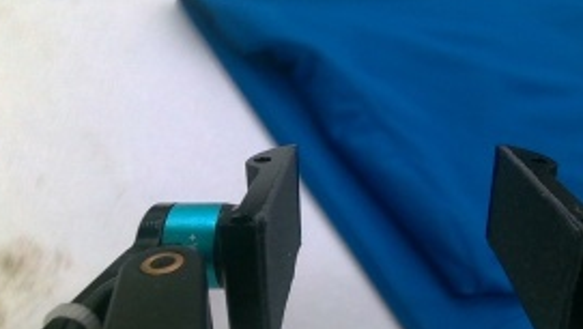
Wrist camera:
Please report the distance between the lens and the point at 472,218.
6.3 inches
What's the distance from my viewpoint to the point at 470,235?
6.1 inches
In terms of depth, which comes first from the camera: the point at 37,224 or the point at 304,147?
The point at 37,224
